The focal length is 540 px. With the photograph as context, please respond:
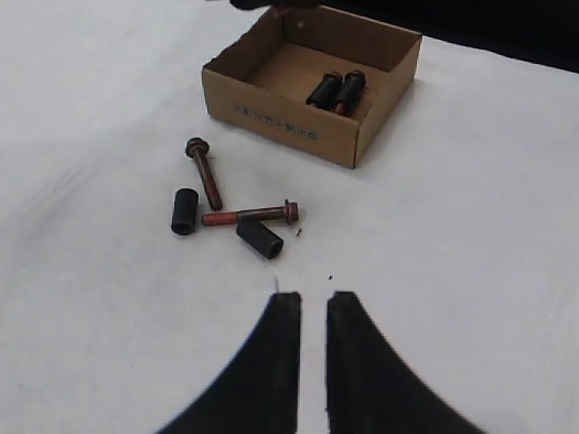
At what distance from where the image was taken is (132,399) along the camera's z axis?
332mm

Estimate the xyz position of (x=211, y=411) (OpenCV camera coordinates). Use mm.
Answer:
(-11, 27, 76)

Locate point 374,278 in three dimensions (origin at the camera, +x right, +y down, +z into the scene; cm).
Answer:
(6.0, 4.3, 38.2)

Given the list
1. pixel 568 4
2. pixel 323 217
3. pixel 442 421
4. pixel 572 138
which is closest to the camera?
pixel 442 421

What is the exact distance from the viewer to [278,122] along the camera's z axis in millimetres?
453

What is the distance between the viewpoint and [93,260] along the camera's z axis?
0.40 metres

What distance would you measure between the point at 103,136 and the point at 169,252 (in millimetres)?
148

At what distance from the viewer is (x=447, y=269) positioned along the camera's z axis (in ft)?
1.27

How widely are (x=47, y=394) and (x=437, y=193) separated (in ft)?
1.01

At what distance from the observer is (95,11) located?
2.014ft

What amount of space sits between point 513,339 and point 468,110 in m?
0.23

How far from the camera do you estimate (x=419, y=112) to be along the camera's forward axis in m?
0.50

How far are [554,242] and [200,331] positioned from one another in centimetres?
26.7

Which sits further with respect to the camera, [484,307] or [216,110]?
[216,110]

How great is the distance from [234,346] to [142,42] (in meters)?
0.37

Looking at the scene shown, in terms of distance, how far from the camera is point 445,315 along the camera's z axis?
36.4 cm

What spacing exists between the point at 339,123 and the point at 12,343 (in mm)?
271

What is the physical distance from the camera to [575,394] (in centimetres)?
33.0

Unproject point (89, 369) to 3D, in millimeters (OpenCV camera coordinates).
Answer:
(-122, 93, 344)

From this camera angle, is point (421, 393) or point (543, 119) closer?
point (421, 393)

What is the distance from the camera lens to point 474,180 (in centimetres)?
44.1

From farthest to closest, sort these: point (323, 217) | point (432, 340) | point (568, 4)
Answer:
point (568, 4) > point (323, 217) > point (432, 340)

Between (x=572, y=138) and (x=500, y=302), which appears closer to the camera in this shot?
(x=500, y=302)
